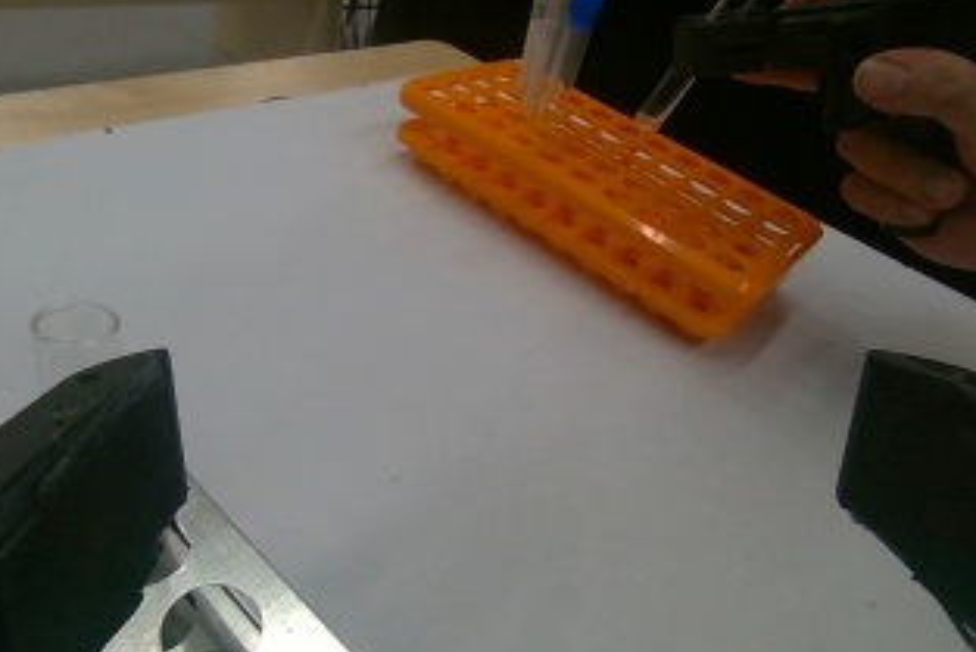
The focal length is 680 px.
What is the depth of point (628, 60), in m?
1.157
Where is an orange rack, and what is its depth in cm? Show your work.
Location: (656, 219)
Endpoints: (403, 85), (772, 288)
Apparent span = sqrt((772 - 403)**2 + (288 - 85)**2) = 421 px
Physical span ~ 24.1 cm
Depth = focal length * physical span / apparent span = 680 * 24.1 / 421 = 38.9 cm
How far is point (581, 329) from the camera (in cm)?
35.0
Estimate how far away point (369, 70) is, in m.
0.591
